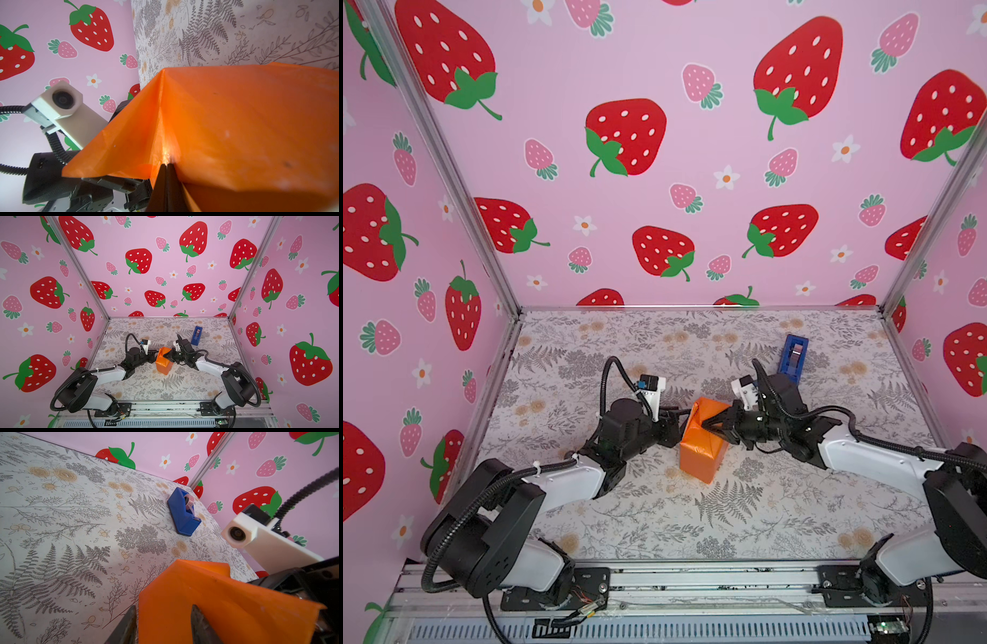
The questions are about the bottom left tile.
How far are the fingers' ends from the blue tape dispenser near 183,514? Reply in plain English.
About 12.4 in straight-line.
